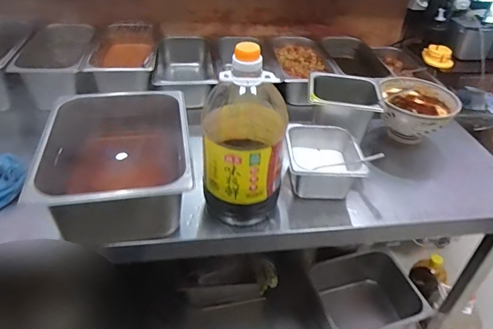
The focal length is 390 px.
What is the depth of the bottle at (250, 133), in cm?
74.0
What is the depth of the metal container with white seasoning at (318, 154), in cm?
88.9
